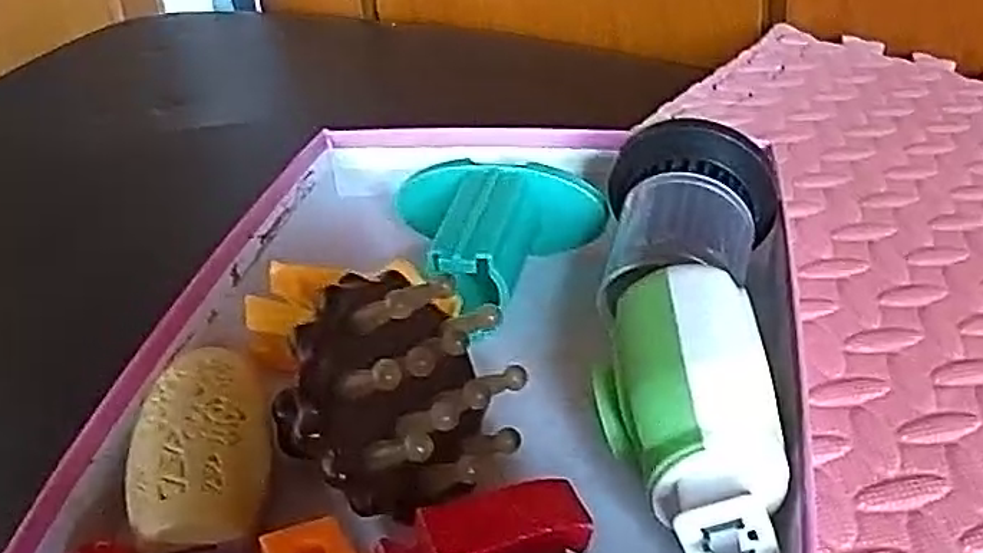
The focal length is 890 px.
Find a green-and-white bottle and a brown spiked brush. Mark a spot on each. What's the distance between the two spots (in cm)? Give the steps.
Green-and-white bottle: at (699, 368), depth ≈ 19.5 cm
Brown spiked brush: at (398, 397), depth ≈ 20.0 cm
Offset across the image ≈ 6.9 cm
Depth offset = 20.0 − 19.5 = 0.5 cm
Distance = √(offset across the image² + depth offset²) = √(6.9² + 0.5²) = 6.9 cm
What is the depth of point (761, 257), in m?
0.273
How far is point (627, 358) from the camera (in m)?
0.209
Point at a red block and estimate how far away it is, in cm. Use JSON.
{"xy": [508, 536], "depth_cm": 18.3}
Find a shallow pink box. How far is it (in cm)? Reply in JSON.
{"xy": [118, 404], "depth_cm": 22.3}
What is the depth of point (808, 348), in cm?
28.2
